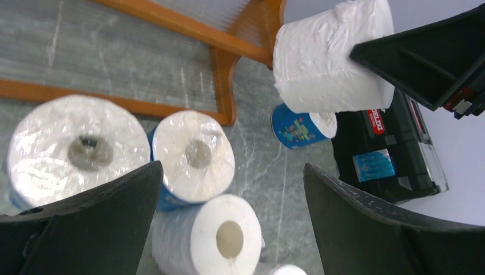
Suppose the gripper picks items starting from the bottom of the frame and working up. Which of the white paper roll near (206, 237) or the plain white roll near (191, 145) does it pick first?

the white paper roll

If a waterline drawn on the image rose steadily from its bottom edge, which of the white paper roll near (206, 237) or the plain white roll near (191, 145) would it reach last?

the plain white roll

